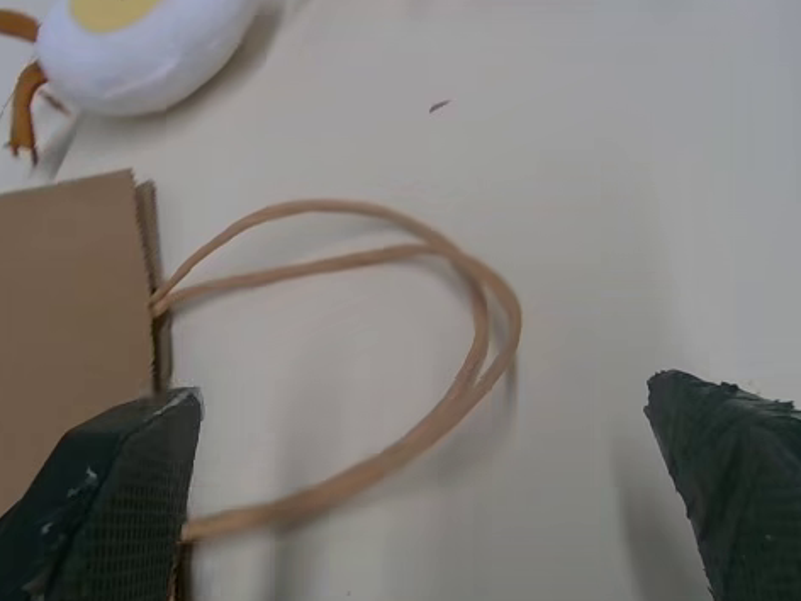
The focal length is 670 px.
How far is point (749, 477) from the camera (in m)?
0.08
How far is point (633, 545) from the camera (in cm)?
13.1
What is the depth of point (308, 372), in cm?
17.8
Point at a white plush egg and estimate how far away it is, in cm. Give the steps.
Location: (148, 28)
Edges: (38, 52), (256, 11)
Span in the image = √((256 − 38)² + (52 − 11)²) = 222 px
Actual span ≈ 8.0 cm
Distance = focal length × actual span ÷ span in the image = 670 × 8.0 ÷ 222 = 24.1 cm
